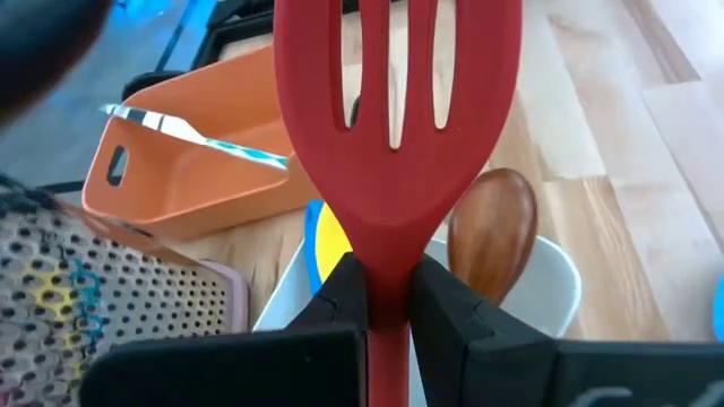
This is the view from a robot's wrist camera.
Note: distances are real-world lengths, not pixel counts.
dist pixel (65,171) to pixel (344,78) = 2.305 m
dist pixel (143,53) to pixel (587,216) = 3.004 m
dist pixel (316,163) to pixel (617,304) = 0.228 m
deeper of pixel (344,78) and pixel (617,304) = pixel (344,78)
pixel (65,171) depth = 2.020 m
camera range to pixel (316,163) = 0.079 m
